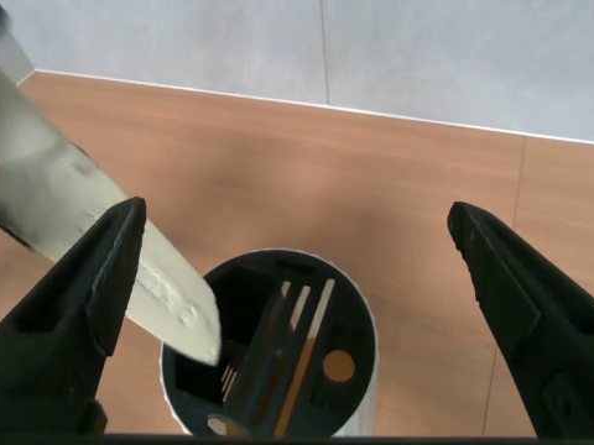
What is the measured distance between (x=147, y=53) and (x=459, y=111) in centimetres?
61.7

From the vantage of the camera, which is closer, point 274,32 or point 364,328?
point 364,328

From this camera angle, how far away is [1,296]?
583mm

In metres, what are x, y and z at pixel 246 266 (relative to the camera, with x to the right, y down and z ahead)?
(-0.039, 0.034, 0.313)

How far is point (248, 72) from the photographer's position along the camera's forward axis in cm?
76.0

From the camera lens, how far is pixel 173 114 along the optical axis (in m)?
0.841

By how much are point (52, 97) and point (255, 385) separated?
0.961 metres

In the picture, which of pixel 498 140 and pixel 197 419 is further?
pixel 498 140

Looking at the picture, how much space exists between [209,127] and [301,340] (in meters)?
0.611

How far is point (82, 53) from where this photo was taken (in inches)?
35.22

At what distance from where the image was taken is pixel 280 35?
676mm

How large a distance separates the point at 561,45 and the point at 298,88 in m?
0.399

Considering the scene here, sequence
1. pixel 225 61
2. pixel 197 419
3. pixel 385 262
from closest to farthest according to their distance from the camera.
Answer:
pixel 197 419 < pixel 385 262 < pixel 225 61

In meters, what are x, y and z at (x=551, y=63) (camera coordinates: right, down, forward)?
(0.342, -0.215, 0.563)

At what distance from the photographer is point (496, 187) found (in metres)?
0.606

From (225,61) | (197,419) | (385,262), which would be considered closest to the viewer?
(197,419)

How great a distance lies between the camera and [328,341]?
274 millimetres

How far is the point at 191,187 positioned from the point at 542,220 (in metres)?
0.532

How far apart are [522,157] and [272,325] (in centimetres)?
52.9

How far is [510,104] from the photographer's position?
0.628m

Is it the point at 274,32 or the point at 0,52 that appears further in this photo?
the point at 0,52

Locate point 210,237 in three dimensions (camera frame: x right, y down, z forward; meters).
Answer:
(-0.131, 0.023, 0.607)

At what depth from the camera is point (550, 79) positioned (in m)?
0.581
